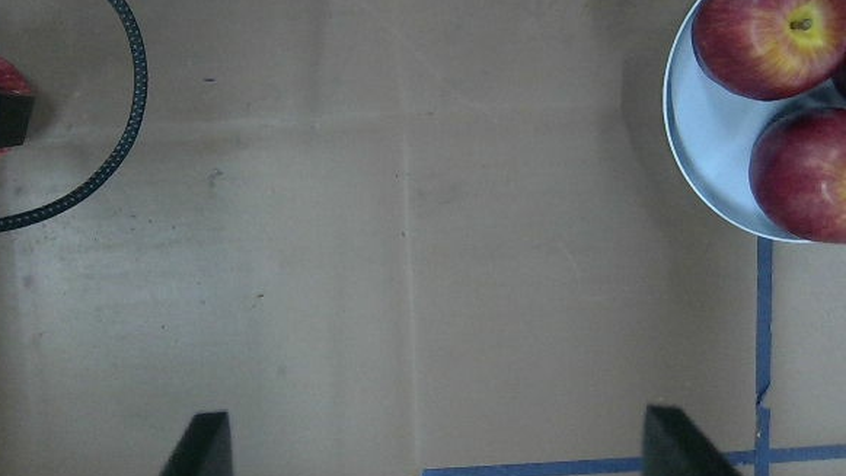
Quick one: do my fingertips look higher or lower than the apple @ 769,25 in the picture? lower
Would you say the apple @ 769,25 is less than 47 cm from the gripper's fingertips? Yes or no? yes
